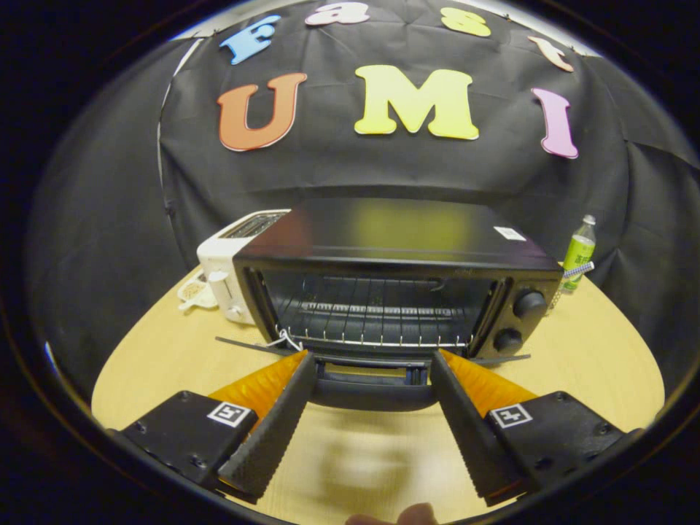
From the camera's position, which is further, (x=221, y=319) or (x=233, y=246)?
(x=221, y=319)

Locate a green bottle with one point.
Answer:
(579, 251)

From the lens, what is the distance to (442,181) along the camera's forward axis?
571 millimetres

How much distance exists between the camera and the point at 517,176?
0.516 metres

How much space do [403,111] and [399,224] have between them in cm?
49.8

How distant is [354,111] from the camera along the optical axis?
520mm

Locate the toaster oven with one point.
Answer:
[393,284]

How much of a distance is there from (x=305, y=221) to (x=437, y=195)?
17.56 inches

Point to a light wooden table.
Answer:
[582, 350]

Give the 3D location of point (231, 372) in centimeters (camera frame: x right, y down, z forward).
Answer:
(-18.9, 19.1, 28.8)

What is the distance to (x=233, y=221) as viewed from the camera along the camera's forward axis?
0.677 metres

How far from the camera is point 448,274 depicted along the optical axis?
18.2 centimetres

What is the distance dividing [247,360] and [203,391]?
4.04 inches

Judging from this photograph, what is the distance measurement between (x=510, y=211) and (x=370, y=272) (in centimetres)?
62.3

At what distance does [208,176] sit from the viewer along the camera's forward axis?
616 millimetres

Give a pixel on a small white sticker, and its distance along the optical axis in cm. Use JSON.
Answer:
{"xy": [510, 233], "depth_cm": 23.2}

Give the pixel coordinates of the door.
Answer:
(371, 361)

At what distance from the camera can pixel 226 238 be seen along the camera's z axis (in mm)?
339

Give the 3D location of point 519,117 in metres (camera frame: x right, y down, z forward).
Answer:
(0.491, -0.522, 0.424)

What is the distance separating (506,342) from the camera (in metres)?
0.195

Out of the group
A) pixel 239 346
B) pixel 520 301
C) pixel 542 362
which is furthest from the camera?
pixel 239 346

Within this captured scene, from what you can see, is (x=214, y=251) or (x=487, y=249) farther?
(x=214, y=251)

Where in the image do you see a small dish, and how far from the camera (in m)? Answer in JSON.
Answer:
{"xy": [192, 292], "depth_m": 0.455}
